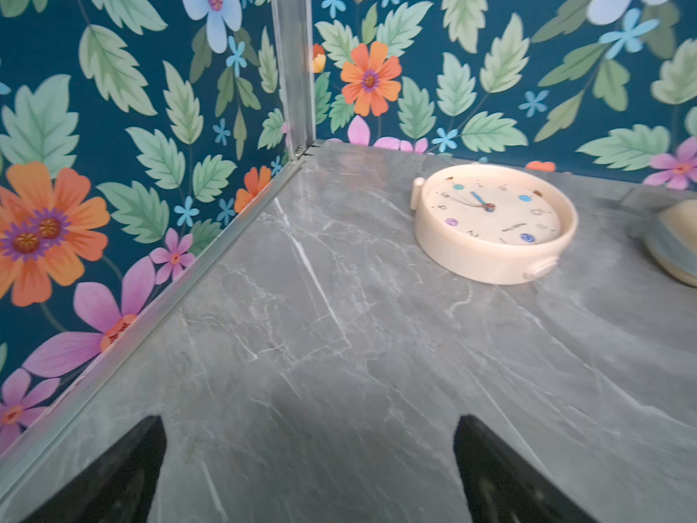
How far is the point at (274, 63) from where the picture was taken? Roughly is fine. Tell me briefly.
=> The point at (274, 63) sits about 41 centimetres away.
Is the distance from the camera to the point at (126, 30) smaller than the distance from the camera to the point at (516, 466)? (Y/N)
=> N
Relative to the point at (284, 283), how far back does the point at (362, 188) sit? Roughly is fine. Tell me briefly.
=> It's 12 centimetres farther away.
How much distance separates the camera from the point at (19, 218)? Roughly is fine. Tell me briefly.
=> The point at (19, 218) sits about 18 centimetres away.
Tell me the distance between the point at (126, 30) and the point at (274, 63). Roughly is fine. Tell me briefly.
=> Just about 22 centimetres.
